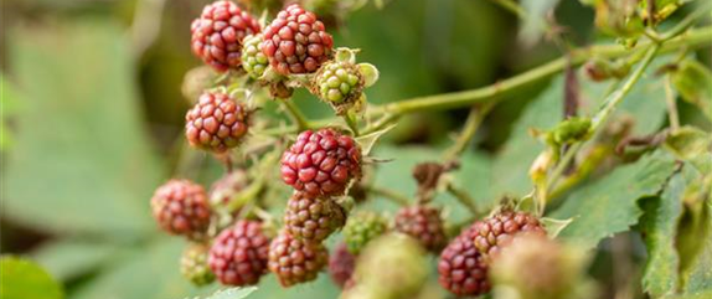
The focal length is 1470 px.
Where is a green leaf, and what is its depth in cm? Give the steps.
Position in the image: (613, 200)
Edge pixels: (560, 237), (672, 159)
Size in pixels = √((672 - 560)² + (237 - 159)²) = 136 px
True size ≈ 2.9 cm
Depth = focal length × true size / size in pixels = 1470 × 2.9 / 136 = 31.3 cm
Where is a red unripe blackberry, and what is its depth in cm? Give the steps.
Position in the image: (321, 163)
Edge pixels: (282, 170), (360, 155)
Size in pixels = √((360 - 282)² + (170 - 155)²) = 79 px
True size ≈ 1.5 cm
Depth = focal length × true size / size in pixels = 1470 × 1.5 / 79 = 27.9 cm
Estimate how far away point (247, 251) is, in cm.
30.4
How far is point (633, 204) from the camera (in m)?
0.301
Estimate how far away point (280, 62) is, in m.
0.272
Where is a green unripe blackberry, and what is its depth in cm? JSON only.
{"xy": [339, 84], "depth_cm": 27.0}
